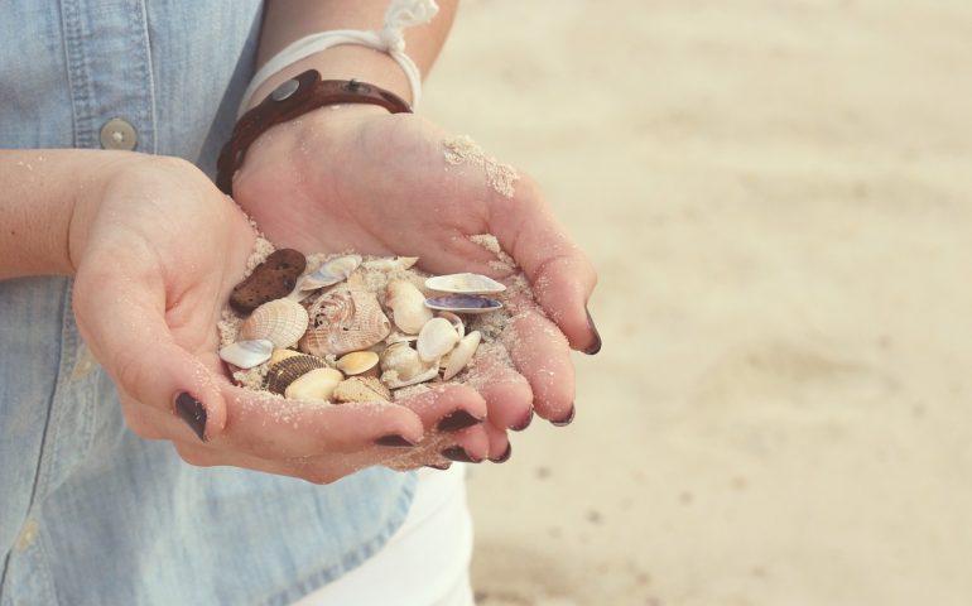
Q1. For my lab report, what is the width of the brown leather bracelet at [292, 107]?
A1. about 1.2 cm

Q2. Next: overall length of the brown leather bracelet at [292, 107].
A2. about 6.4 cm

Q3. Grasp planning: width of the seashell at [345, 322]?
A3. about 2.8 cm

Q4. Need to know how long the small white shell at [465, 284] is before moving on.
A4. about 2.6 cm

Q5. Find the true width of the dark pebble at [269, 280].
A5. about 1.3 cm

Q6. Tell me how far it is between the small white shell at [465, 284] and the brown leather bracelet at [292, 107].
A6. about 8.6 cm

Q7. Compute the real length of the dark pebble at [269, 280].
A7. about 2.9 cm

